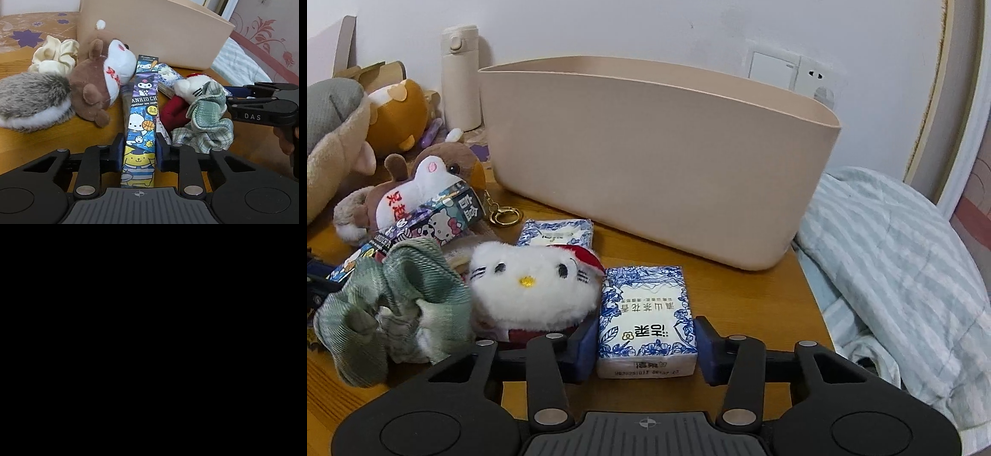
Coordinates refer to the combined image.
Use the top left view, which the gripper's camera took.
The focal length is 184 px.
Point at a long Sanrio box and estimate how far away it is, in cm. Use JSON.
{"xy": [142, 119], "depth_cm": 14.3}
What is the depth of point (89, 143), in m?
0.160
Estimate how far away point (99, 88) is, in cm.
15.7
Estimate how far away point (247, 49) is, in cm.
67.4
